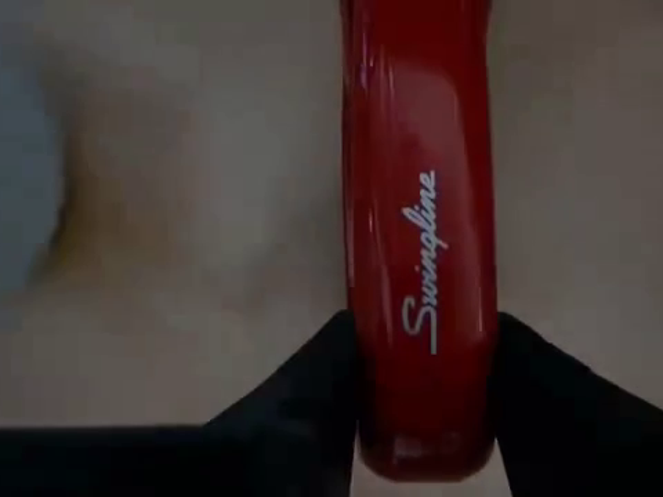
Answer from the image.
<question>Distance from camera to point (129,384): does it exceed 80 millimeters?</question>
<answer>yes</answer>
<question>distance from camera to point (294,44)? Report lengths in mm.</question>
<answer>171 millimeters</answer>
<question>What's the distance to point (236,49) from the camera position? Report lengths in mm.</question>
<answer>173 millimeters</answer>
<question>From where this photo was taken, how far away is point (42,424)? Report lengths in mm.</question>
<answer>197 millimeters</answer>
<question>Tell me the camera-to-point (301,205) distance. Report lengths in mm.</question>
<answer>177 millimeters</answer>
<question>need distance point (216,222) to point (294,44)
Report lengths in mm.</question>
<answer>74 millimeters</answer>
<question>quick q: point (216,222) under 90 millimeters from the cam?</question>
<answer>no</answer>
